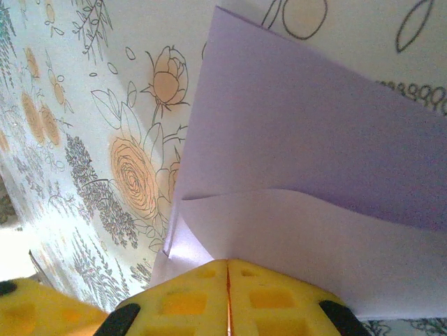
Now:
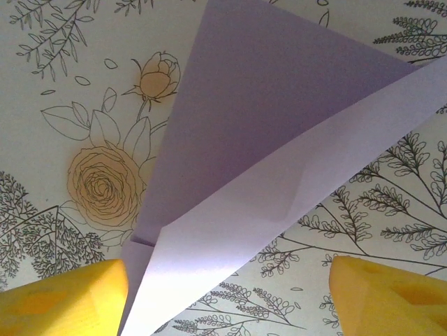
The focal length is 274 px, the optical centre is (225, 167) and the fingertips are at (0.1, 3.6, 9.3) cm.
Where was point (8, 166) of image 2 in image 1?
[80, 134]
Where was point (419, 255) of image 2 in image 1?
out of view
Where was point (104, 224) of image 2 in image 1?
[135, 211]
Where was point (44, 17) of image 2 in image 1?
out of view
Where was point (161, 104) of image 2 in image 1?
[171, 113]
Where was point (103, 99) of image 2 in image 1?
[127, 92]
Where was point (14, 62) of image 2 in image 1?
[72, 39]
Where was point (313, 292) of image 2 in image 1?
out of view
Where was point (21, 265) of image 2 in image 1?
[94, 212]
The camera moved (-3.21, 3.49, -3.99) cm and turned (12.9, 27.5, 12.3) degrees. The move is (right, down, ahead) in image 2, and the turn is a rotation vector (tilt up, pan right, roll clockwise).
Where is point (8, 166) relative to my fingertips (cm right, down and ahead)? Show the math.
Match in image 1: (80, 134)
Lens distortion: small
Without the rotation = (80, 134) rotated by (-12.9, -27.5, -12.3) degrees = (-175, 266)
Parallax in x = -175 - 8 = -183 px
Pixels from centre = -175 - 225 = -400 px
Depth = (focal length · move right - pixels from centre · move ahead) / parallax = (274 · (-3.21) - (-400) · (-3.99)) / (-183) = (-879.54 - 1596) / (-183) = -2475.54 / (-183) = 13.5 cm
Right of the camera = (x - centre x) · depth / focal length = (8 - 225) · 13.5 / 274 = -10.7 cm
Down from the camera = (y - centre y) · depth / focal length = (166 - 167) · 13.5 / 274 = 0.0 cm
From the fingertips = (right, down, depth) - fingertips = (-10.7, 0.0, 13.5) - (0.1, 3.6, 9.3) = (-10.8, -3.6, 4.2) cm
Between the fingers? no
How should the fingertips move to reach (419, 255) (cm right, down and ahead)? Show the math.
Match in image 1: out of view, so can't triangulate
Depth by eye ≈ 10.3 cm
Right of the camera = (x - centre x) · depth / focal length = (419 - 225) · 10.3 / 274 = 7.3 cm
Down from the camera = (y - centre y) · depth / focal length = (255 - 167) · 10.3 / 274 = 3.3 cm
From the fingertips = (right, down, depth) - fingertips = (7.3, 3.3, 10.3) - (0.1, 3.6, 9.3) = (7.2, -0.3, 1.0) cm
Between the fingers? no
